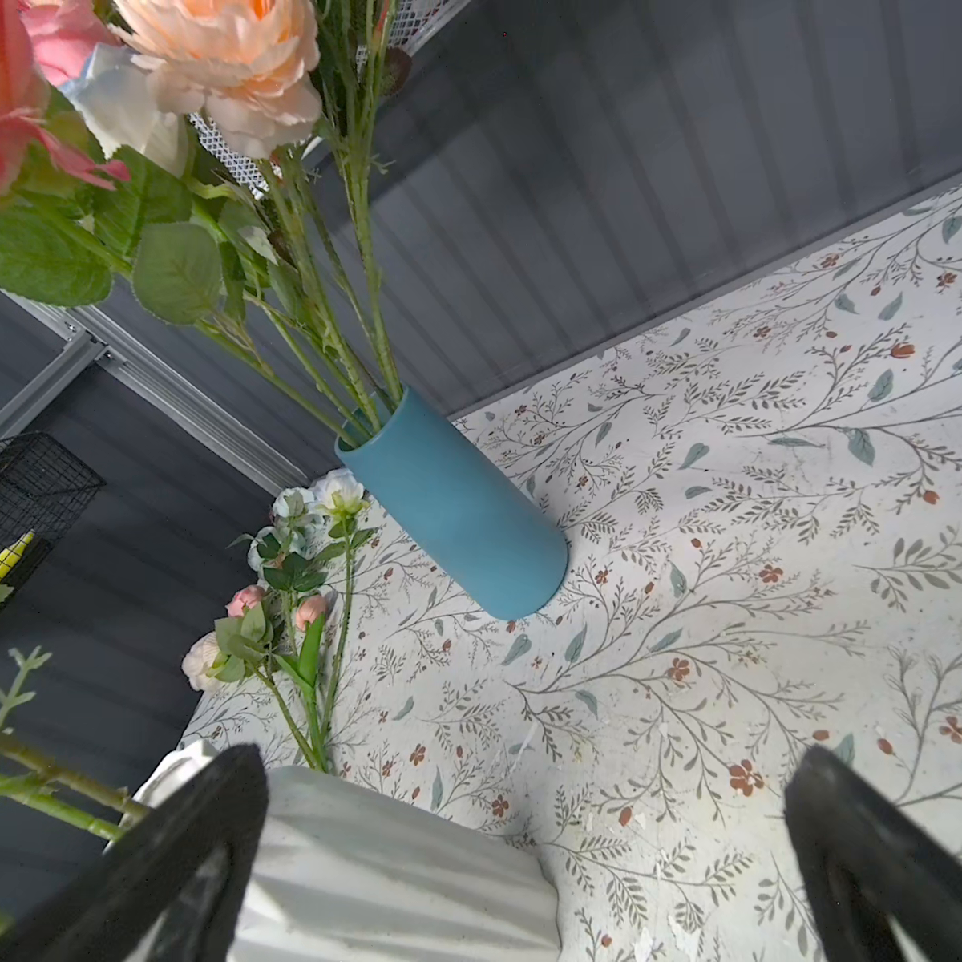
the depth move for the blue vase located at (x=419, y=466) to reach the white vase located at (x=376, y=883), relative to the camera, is closer
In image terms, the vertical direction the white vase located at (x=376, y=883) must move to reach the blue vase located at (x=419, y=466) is up.
